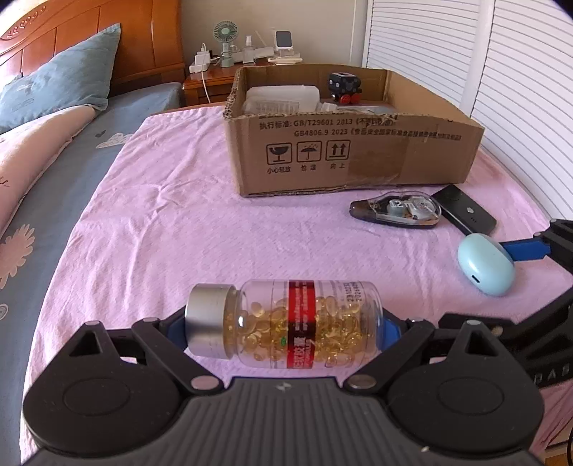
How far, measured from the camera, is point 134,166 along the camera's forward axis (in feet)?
0.908

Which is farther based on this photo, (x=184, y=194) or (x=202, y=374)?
(x=184, y=194)

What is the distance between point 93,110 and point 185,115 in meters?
0.569

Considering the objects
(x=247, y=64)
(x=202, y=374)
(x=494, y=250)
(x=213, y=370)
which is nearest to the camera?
(x=202, y=374)

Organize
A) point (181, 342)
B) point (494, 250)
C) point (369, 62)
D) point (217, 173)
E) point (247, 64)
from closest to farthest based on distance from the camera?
point (181, 342) → point (494, 250) → point (217, 173) → point (247, 64) → point (369, 62)

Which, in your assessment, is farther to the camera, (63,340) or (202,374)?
(63,340)

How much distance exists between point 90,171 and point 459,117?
0.629 metres

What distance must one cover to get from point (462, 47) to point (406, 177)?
2.061 feet

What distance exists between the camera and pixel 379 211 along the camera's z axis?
0.672ft

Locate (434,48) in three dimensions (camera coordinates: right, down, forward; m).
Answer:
(0.471, -0.595, 0.568)

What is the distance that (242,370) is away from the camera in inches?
5.19

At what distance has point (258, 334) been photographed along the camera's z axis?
11.2 centimetres

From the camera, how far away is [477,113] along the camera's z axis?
474 mm

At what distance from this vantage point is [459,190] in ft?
0.765

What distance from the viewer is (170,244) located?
0.642 ft

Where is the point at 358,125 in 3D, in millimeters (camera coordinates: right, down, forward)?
(58, -89, 188)

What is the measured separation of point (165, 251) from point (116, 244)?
5.3cm

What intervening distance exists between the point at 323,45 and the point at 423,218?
4.006ft

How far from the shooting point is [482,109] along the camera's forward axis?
449 mm

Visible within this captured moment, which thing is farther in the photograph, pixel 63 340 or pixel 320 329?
pixel 63 340

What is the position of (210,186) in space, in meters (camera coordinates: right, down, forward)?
(-0.069, -0.051, 0.243)

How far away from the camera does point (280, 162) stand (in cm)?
20.6

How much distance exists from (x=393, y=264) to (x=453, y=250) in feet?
0.209
